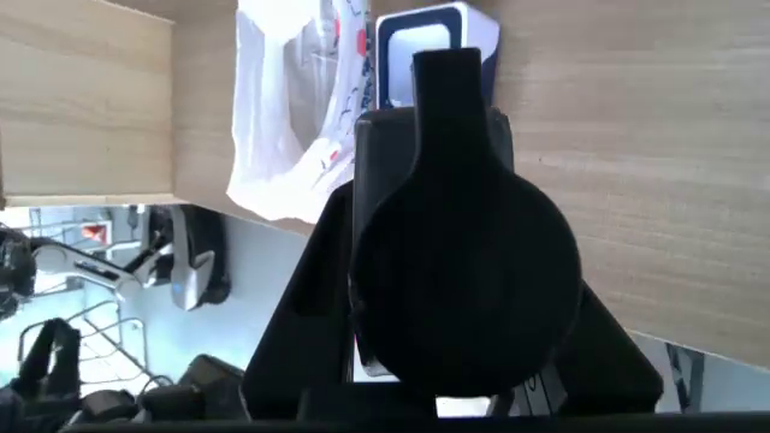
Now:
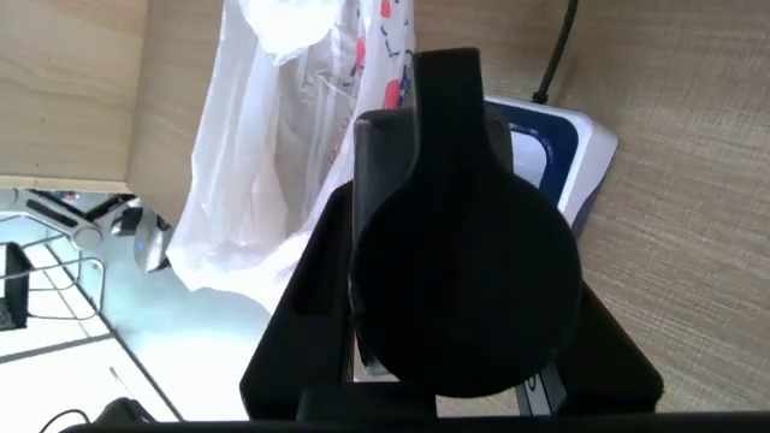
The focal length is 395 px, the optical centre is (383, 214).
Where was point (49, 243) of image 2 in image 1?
[88, 314]
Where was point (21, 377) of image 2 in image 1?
out of view
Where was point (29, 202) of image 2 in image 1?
[75, 264]
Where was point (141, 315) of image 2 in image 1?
[185, 361]
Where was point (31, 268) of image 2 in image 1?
[81, 336]
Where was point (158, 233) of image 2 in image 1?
[191, 273]
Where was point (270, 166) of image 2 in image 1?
[288, 129]
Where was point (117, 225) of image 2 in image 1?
[152, 275]
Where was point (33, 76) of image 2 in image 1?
[98, 116]
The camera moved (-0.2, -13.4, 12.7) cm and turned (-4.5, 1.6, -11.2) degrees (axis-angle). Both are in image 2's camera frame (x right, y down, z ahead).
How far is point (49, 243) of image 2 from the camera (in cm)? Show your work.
Same point in image 1: (88, 314)
Lens distortion: small
With the camera's turn undone = (88, 314) rotated by (4.5, -1.6, 11.2) degrees = (63, 223)
Shift in y = 223 - 243 = -20 px
Pixels from centre = 223 - 214 = 9 px
Depth = (focal length * move down - pixels from centre * move ahead) / shift = (395 * (-13.4) - 9 * 12.7) / (-20) = (-5293 - 114.3) / (-20) = -5407.3 / (-20) = 270.4 cm
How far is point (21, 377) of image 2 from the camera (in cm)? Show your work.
Same point in image 1: out of view, so can't triangulate
Estimated depth ≈ 206.2 cm
